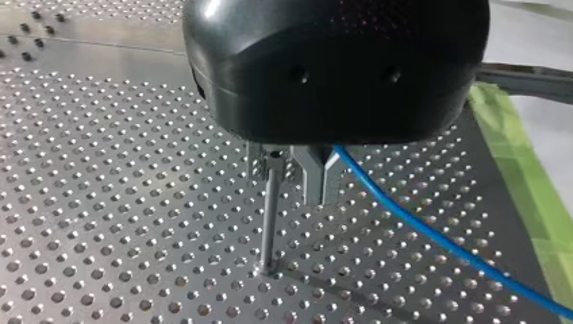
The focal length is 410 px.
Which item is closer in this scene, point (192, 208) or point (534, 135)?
point (192, 208)

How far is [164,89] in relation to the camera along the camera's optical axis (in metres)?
0.45

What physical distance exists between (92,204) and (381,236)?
241mm

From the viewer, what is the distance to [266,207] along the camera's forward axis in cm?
25.8

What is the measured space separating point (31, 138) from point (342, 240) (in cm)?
30.1

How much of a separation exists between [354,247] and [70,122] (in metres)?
0.30

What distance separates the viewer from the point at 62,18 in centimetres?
52.4

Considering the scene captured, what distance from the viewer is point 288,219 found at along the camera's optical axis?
0.35m

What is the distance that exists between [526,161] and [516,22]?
340 mm

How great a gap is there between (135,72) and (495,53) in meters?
0.47

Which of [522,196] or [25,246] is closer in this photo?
[25,246]

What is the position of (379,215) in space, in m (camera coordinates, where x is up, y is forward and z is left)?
(-0.036, 0.359, -0.077)

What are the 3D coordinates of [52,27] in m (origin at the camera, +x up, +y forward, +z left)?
(0.181, 0.505, 0.294)

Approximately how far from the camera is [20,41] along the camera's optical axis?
0.48 metres

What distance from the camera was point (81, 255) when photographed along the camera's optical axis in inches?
12.09

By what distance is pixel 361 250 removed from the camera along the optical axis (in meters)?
0.33

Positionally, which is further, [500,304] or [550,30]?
[550,30]

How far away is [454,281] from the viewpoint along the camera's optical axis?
12.68 inches

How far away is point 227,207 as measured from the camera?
1.147 ft

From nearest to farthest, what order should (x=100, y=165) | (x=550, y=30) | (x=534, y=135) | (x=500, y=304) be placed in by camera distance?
(x=500, y=304), (x=100, y=165), (x=534, y=135), (x=550, y=30)

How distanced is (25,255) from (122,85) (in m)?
0.21

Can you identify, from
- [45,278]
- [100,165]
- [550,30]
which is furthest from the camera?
[550,30]

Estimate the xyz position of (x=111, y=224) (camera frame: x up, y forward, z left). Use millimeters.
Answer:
(-40, 327, 143)
